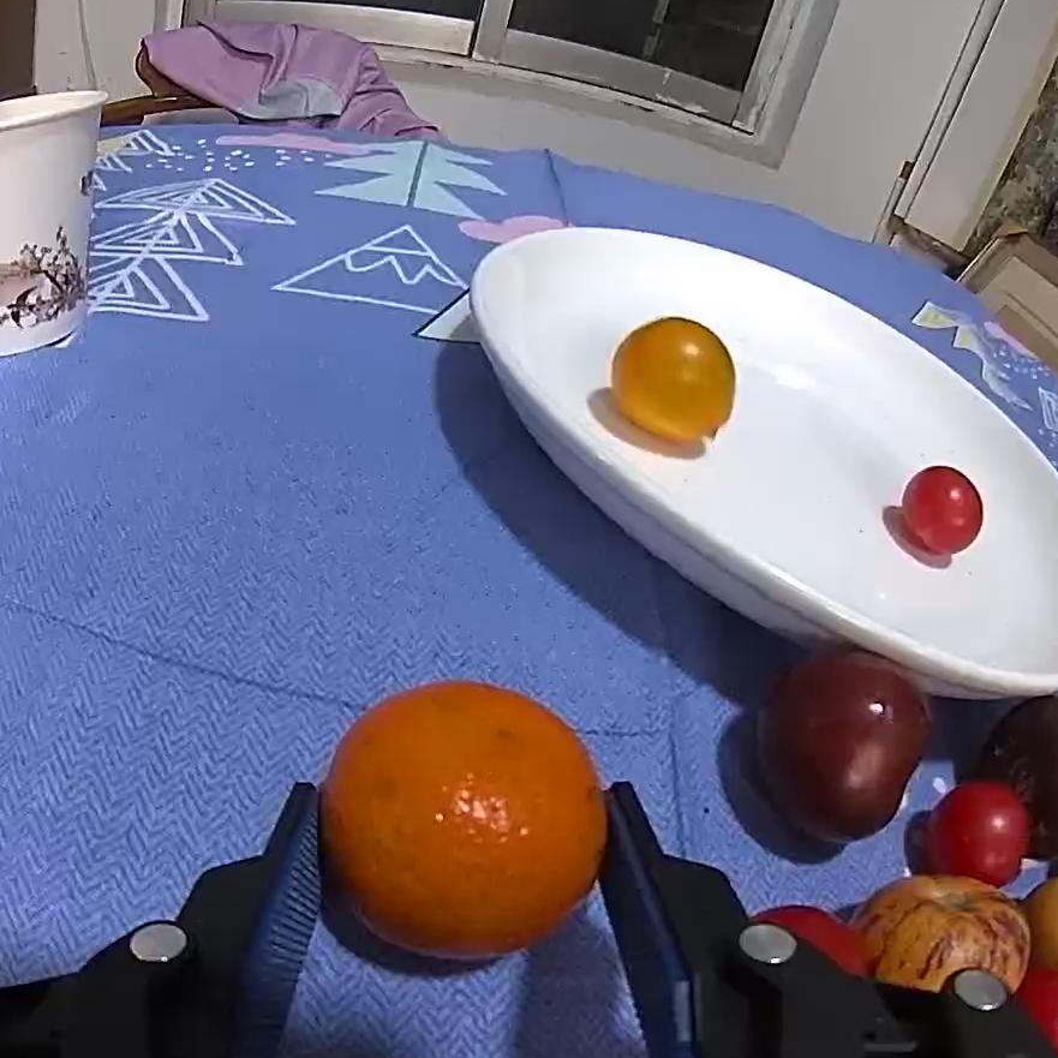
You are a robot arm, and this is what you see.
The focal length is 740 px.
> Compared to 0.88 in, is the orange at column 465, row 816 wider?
Yes.
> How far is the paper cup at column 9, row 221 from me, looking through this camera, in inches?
Approximately 6.7 in.
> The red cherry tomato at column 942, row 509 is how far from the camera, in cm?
Approximately 20.2 cm.
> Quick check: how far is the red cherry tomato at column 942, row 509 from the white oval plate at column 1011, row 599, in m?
Approximately 0.049 m.
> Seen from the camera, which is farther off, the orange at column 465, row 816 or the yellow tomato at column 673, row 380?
The yellow tomato.
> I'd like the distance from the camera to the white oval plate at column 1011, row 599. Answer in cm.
Approximately 21.0 cm.
